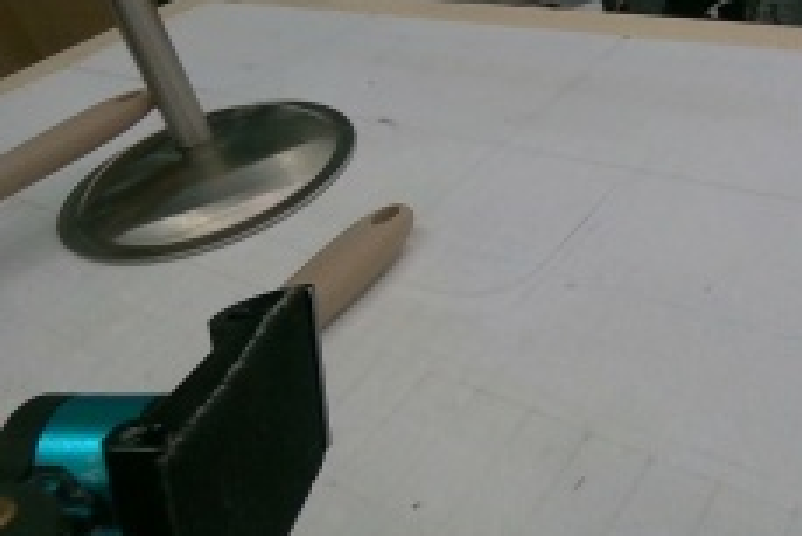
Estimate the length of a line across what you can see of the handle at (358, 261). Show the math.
True span ~ 2.1 cm
Opposite edges: (336, 239), (375, 279)
Span in the image = sqrt((375 - 336)**2 + (279 - 239)**2) = 56 px
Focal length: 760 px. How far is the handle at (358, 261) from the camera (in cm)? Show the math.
Distance = focal length * true span / span in the image = 760 * 2.1 / 56 = 28.5 cm
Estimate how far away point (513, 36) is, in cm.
45.5
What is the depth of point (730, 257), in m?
0.268
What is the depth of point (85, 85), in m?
0.516
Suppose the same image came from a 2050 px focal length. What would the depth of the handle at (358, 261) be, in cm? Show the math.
Distance = focal length * true span / span in the image = 2050 * 2.1 / 56 = 76.9 cm
